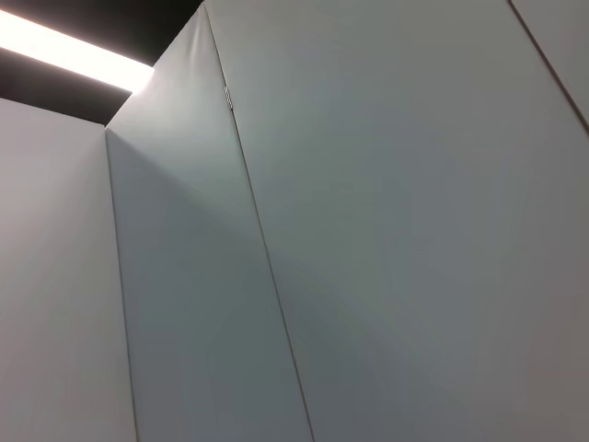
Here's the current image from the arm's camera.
Query: Let me check the distance from the point at <418, 373> to the point at <236, 314>. (Unit: centimeters) Just the number.
Result: 30.3
Query: Which is closest to the camera between the point at <382, 53> and the point at <418, 373>?
Result: point at <418, 373>
Query: What's the z-distance of the point at <236, 314> from the camera? (Unit: centimeters) Just the number.
Result: 77.4
Query: depth of the point at <60, 190>
(Unit: centimeters) Just the number.
Result: 104.2
Query: The point at <48, 302> from the point at <280, 277>, distance? (Unit: centimeters) Just the number.
Result: 44.0
Query: Could you tell me how far apart the point at <60, 190> and the point at <170, 258> really are? (Unit: centimeters) Just the number.
Result: 28.5
Query: How far away from the viewer does the point at <170, 258> sit? (Unit: centimeters) Just the number.
Result: 92.4
Query: Is the point at <48, 302> nearer to the camera than the point at <280, 277>, or the other way round?
Result: point at <280, 277>
